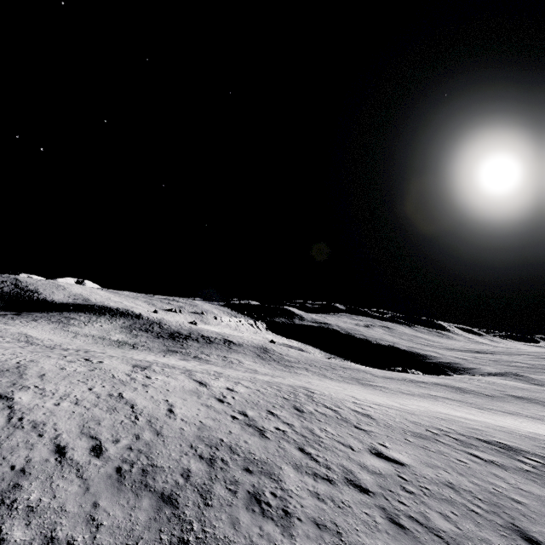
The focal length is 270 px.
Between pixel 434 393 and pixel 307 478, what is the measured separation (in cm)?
4204

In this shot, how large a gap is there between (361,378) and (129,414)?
43687mm

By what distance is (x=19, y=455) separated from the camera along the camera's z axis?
812 cm

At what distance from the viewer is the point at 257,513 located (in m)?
7.43

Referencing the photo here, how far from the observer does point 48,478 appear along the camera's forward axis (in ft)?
24.5

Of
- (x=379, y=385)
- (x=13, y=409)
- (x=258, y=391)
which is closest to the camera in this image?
(x=13, y=409)

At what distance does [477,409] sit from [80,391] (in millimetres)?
41351

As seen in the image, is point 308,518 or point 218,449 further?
point 218,449

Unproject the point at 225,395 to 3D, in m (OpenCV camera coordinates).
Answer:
(-2.82, 7.34, 16.27)

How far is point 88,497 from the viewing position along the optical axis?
705cm

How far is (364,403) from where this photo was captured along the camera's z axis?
21.8 metres

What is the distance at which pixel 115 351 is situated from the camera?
4028 centimetres

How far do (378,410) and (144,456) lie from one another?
16212 millimetres

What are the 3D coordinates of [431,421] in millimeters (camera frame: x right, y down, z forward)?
(10882, 10240, 18672)

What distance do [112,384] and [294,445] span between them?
1046 cm

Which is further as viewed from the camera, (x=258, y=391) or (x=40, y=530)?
(x=258, y=391)

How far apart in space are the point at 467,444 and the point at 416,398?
22.6 meters

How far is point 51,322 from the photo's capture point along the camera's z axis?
57.0m

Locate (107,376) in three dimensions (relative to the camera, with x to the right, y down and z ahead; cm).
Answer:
(-984, 623, 1627)

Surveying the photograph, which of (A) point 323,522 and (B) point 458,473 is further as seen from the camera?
(B) point 458,473

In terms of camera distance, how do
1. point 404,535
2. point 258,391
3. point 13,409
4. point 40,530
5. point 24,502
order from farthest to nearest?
point 258,391 > point 13,409 > point 404,535 > point 24,502 > point 40,530

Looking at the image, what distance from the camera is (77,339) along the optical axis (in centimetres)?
4750

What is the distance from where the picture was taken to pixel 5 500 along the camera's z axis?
658 centimetres
